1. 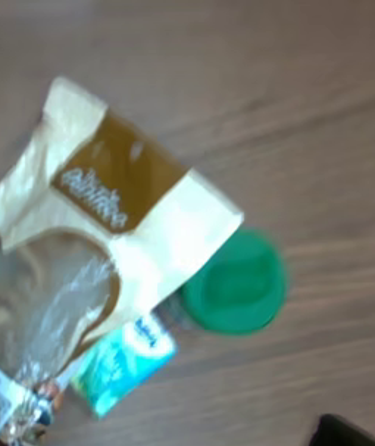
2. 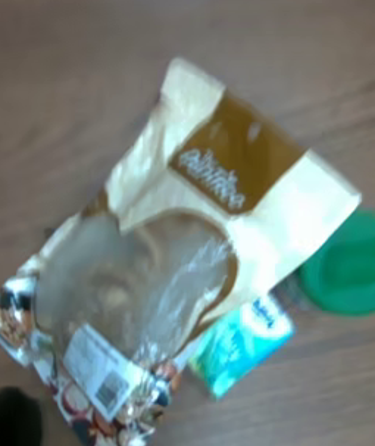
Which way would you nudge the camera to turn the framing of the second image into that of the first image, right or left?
right
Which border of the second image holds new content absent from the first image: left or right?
left
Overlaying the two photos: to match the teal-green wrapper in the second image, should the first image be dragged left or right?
right
